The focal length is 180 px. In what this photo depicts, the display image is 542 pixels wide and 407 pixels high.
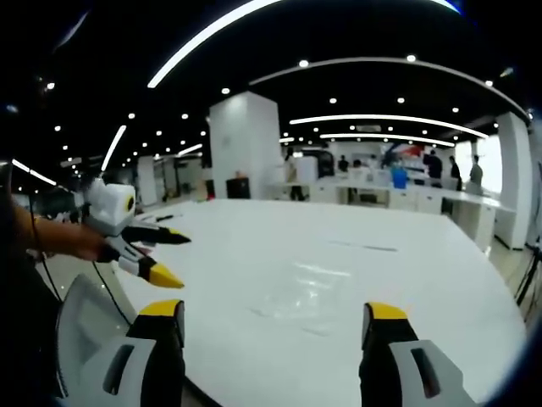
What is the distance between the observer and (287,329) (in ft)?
0.889

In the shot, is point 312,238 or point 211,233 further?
point 211,233

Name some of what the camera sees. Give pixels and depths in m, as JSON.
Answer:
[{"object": "bag", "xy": [313, 293], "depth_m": 0.361}]

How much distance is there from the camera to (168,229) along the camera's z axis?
0.932ft

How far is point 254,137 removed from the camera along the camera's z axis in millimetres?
2657

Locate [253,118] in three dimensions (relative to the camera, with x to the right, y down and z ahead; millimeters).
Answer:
(-282, -1582, 2568)

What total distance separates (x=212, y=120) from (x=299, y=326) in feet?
10.701

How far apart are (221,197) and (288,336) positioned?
3007mm

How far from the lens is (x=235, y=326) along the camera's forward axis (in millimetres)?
281

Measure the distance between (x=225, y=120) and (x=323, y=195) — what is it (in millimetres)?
1982

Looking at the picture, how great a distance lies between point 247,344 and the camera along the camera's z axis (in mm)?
239

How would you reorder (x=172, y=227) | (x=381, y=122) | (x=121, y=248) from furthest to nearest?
(x=381, y=122)
(x=172, y=227)
(x=121, y=248)

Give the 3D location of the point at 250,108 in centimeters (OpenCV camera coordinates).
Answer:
(-33.1, -170.4, 245.9)

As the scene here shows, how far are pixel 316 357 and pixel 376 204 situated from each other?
450.8 cm

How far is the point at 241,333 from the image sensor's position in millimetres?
264

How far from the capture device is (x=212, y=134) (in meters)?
2.804

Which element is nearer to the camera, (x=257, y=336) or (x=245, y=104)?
(x=257, y=336)

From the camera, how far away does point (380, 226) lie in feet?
2.358
